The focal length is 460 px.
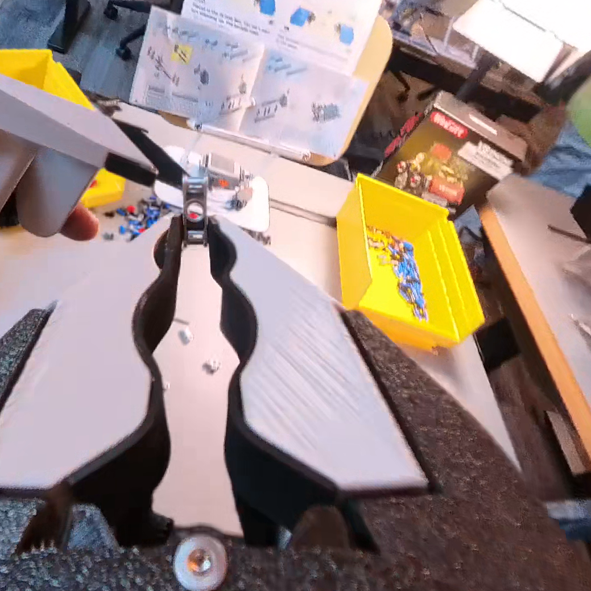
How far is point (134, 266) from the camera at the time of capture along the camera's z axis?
0.10m

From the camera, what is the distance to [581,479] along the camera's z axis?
6.321 feet

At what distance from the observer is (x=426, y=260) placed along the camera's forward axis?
1005 millimetres

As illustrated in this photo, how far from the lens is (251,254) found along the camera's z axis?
0.11m

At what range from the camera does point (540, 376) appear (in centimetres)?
88.6

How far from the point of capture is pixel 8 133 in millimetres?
127

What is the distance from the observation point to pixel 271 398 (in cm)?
7.9

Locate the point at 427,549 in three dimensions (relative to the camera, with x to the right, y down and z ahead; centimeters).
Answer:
(1.5, 3.1, 6.4)

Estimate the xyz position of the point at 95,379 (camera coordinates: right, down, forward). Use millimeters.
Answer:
(-36, 14, 75)

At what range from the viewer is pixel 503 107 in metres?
2.33

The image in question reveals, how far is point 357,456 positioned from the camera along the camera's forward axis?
73mm
